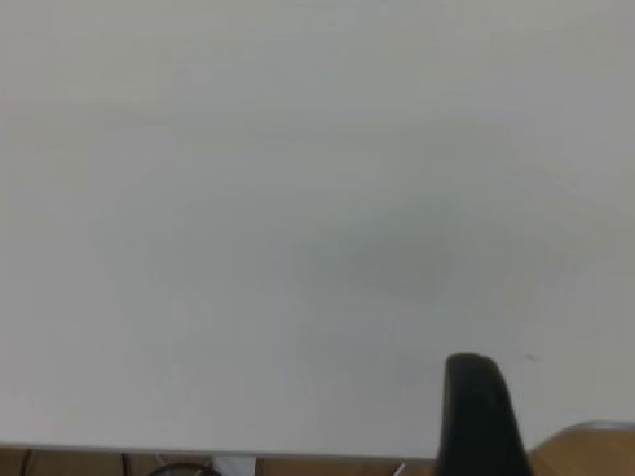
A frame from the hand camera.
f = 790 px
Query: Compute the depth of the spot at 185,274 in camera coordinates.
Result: 0.519 metres, roughly.
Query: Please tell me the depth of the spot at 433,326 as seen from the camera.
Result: It's about 0.492 metres away.
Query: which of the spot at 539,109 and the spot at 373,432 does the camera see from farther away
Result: The spot at 539,109 is more distant.
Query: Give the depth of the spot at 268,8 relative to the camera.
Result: 0.608 metres.
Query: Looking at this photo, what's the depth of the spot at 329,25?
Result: The camera is 0.598 metres from the spot at 329,25.
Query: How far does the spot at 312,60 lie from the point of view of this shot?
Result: Approximately 0.585 metres.
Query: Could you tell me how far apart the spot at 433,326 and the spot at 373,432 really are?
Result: About 0.076 metres.
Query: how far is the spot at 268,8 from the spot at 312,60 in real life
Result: It comes to 0.060 metres.
